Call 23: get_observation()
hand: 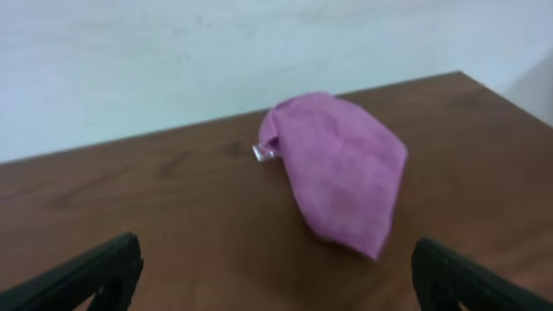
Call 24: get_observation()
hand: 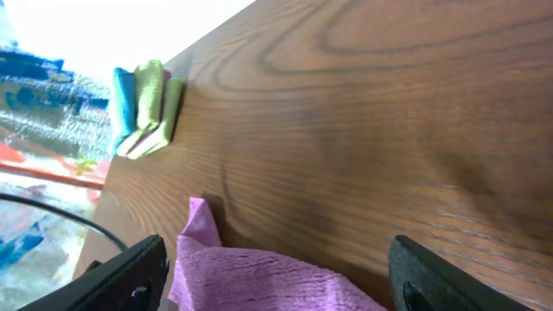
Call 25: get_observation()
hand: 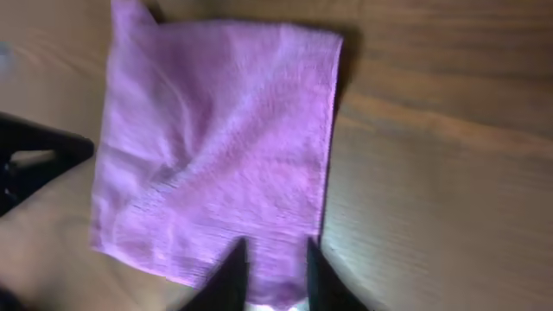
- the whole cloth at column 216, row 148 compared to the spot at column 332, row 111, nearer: the spot at column 332, row 111
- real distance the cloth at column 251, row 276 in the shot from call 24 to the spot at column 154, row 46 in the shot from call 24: 70.6 cm
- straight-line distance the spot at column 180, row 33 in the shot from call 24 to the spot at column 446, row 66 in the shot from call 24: 57.0 cm
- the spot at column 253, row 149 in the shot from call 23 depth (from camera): 39.8 cm
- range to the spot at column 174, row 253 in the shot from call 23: 29.1 cm
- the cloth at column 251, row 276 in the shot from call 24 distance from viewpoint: 19.0 cm
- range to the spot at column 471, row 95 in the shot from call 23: 46.6 cm
